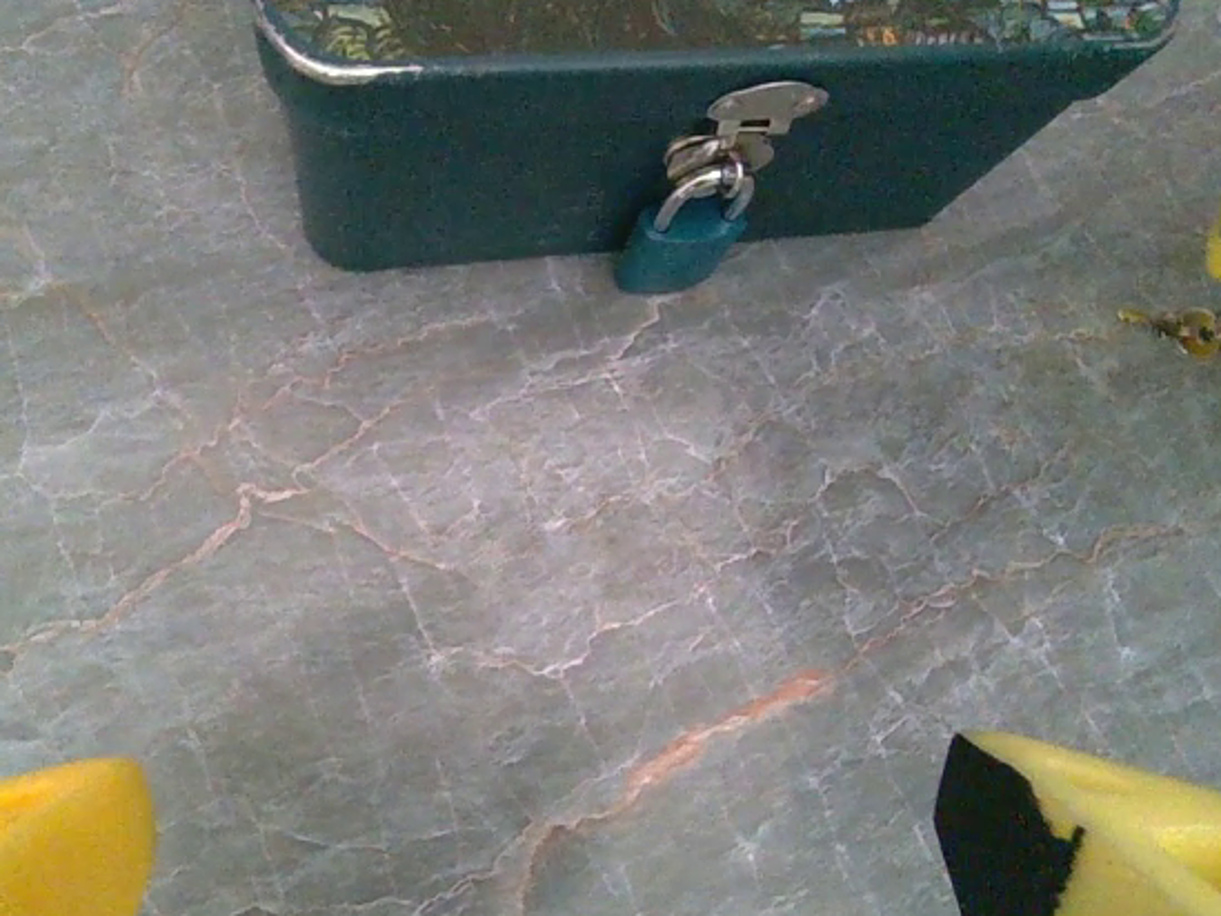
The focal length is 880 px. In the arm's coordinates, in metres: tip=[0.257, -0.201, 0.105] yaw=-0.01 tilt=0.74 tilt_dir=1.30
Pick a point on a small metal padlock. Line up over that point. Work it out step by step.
Small metal padlock: pixel (679, 243)
Spot straight below the gripper: (448, 735)
Offset right in the image ≈ 0.047 m
Offset up in the image ≈ 0.104 m
Image right, in the arm's axes = (cos(yaw), sin(yaw)) = (cos(-0.01), sin(-0.01)) = (1.000, -0.010)
Image up, in the arm's axes = (-sin(yaw), cos(yaw)) = (0.010, 1.000)
Move = offset right * image right + offset up * image up = 0.047 * (1.000, -0.010) + 0.104 * (0.010, 1.000) = (0.048, 0.104) m
Goal = tip + move = (0.257, -0.201) + (0.048, 0.104) = (0.305, -0.097) m
Distance to move = sqrt(0.048^2 + 0.104^2) = 0.115 m
Lined up to begin with (within 0.02 m)? 0.115 >= 0.02, so no
